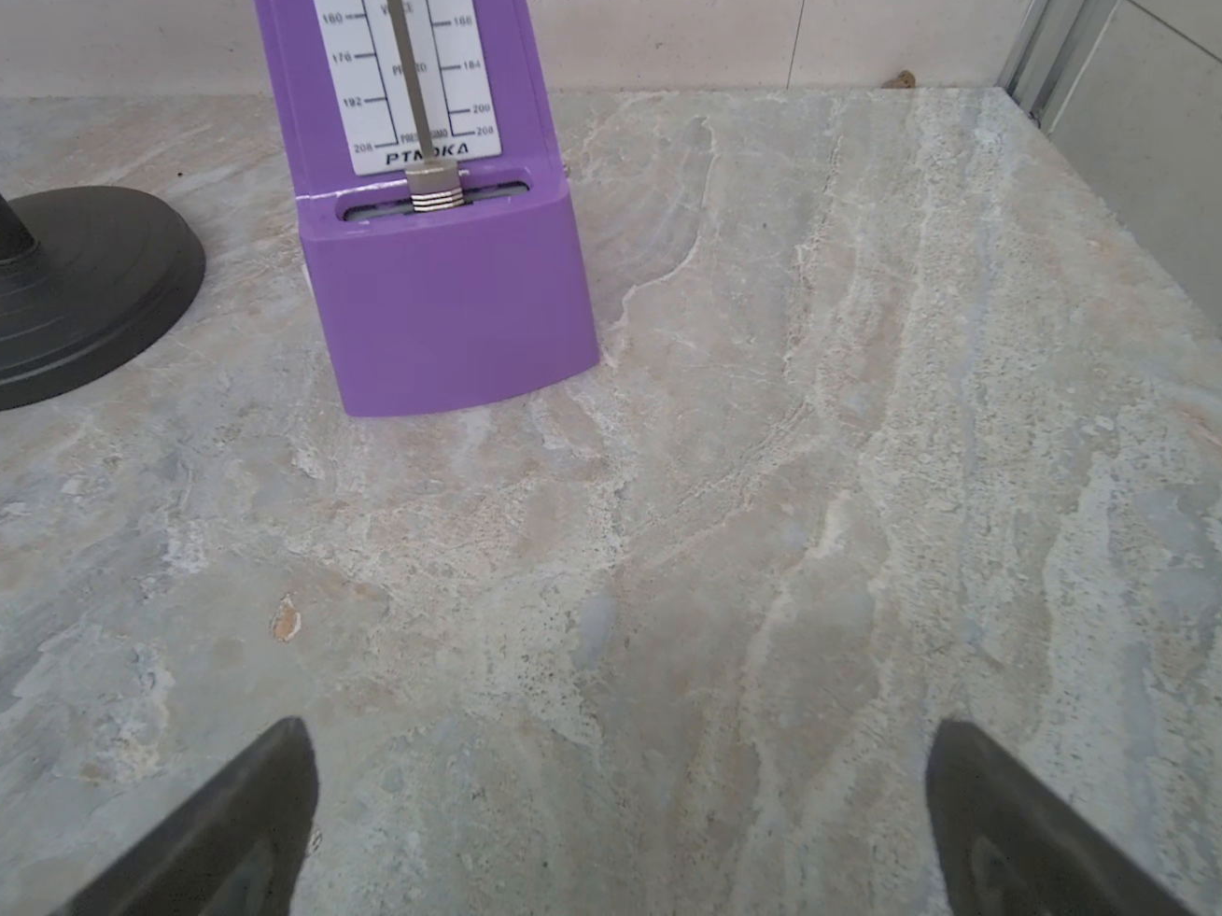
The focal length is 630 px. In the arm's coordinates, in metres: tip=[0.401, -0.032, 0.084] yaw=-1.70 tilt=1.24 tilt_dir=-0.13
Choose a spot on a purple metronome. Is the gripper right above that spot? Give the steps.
Purple metronome: pixel (437, 232)
Where the gripper would land: (622, 855)
Error right in the image ≈ -0.057 m
Error up in the image ≈ 0.136 m
Image right, in the arm's axes = (cos(yaw), sin(yaw)) = (cos(-1.70), sin(-1.70)) = (-0.129, -0.992)
Image up, in the arm's axes = (-sin(yaw), cos(yaw)) = (0.992, -0.129)
Move = error right × image right + error up × image up = -0.057 × (-0.129, -0.992) + 0.136 × (0.992, -0.129) = (0.142, 0.039) m
New position = tip + move = (0.401, -0.032) + (0.142, 0.039) = (0.543, 0.007) m
Distance to move = √(0.142² + 0.039²) = 0.147 m
Lined up (within 0.02 m)? 0.147 ≥ 0.02, so no
